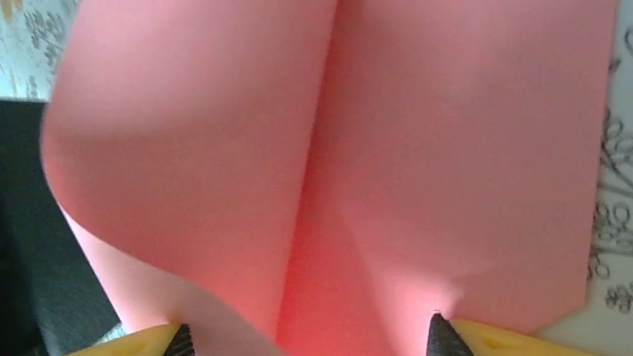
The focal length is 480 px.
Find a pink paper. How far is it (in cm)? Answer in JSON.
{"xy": [447, 163], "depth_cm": 9.1}
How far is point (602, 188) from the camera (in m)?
0.071
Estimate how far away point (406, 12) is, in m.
0.091
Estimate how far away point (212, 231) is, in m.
0.095
